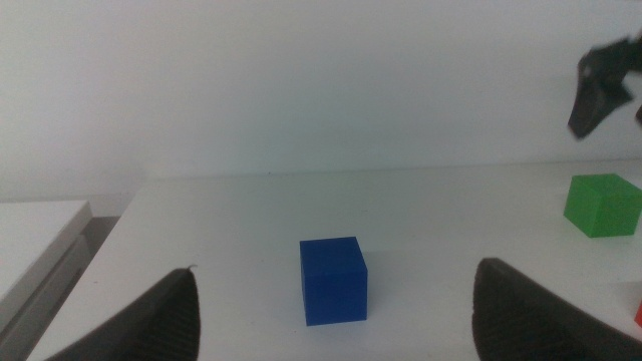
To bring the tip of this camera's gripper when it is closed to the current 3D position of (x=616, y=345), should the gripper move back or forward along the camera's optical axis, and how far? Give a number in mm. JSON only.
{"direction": "back", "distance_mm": 45}

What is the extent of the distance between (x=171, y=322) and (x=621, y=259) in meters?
0.472

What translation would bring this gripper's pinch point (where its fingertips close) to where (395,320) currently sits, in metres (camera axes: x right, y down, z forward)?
(0.054, 0.086, 0.258)

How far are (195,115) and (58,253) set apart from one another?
0.228 metres

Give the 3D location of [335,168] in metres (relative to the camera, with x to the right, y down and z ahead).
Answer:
(0.014, -0.020, 0.642)

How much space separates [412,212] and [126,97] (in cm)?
38.9

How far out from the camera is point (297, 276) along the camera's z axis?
0.433m

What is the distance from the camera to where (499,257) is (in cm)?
45.2

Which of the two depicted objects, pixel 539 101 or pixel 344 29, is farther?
pixel 539 101

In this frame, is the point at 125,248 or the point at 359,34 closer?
the point at 125,248

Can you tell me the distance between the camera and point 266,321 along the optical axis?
38.0cm

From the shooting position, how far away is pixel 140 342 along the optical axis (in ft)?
0.282

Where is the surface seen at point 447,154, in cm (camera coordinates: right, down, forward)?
(17.1, -3.9, 63.9)

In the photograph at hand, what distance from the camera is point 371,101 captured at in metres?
0.602

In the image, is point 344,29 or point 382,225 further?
point 344,29

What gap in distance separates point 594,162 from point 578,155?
24mm

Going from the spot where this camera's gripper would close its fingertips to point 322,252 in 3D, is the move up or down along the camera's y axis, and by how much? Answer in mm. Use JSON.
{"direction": "down", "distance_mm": 29}

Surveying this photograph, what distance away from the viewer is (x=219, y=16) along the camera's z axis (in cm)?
54.8

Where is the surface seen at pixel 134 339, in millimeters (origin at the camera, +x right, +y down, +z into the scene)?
(-35, 29, 84)

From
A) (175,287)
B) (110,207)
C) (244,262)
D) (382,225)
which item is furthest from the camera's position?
(110,207)

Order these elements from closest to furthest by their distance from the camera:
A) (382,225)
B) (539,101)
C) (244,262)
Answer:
(244,262) < (382,225) < (539,101)

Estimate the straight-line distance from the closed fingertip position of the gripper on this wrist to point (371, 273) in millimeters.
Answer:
322

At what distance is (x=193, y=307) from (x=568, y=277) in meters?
0.403

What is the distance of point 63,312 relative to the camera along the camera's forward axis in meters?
0.397

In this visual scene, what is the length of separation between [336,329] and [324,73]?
336 millimetres

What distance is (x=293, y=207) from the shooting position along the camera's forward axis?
0.556 meters

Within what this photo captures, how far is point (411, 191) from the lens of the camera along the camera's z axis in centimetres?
58.3
